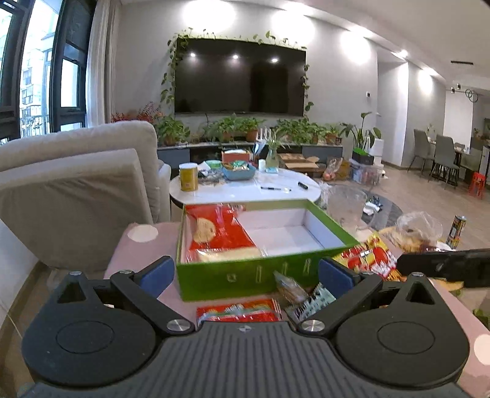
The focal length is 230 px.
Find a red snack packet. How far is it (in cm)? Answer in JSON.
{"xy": [266, 310], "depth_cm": 26.5}
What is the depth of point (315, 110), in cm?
275.1
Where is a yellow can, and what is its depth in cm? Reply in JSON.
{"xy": [187, 170], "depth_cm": 100.2}
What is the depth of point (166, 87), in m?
2.20
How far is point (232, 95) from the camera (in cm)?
242.0
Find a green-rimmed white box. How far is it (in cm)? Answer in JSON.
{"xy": [295, 232], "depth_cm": 50.0}
